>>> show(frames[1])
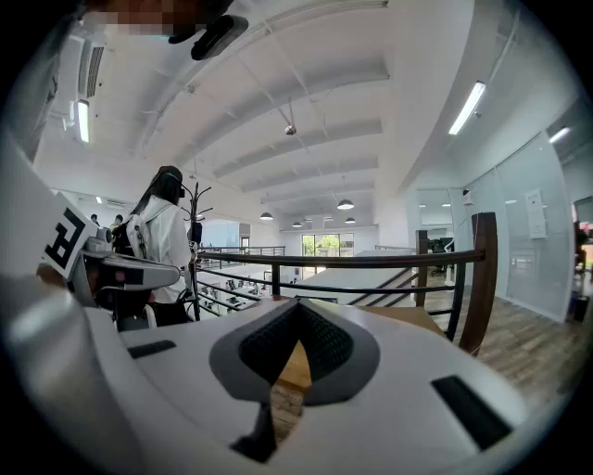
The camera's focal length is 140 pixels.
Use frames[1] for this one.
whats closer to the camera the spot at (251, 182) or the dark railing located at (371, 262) the dark railing located at (371, 262)
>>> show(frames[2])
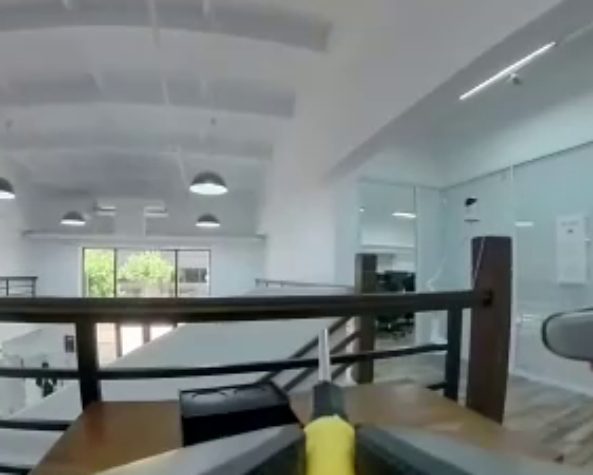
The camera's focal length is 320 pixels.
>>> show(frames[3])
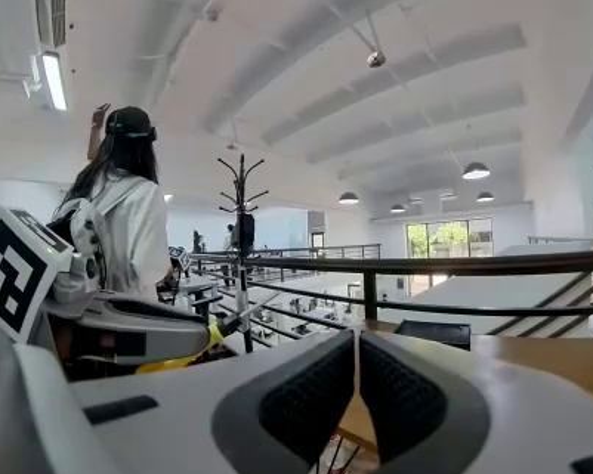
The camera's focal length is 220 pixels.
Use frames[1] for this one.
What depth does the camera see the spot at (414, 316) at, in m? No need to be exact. 0.5 m
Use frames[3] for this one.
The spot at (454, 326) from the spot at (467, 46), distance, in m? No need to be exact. 3.9 m
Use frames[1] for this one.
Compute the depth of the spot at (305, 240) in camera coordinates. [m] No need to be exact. 7.0 m
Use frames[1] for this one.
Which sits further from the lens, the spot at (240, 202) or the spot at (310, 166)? the spot at (240, 202)
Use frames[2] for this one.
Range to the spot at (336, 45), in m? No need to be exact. 3.3 m
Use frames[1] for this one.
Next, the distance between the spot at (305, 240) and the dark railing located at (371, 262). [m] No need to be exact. 6.1 m
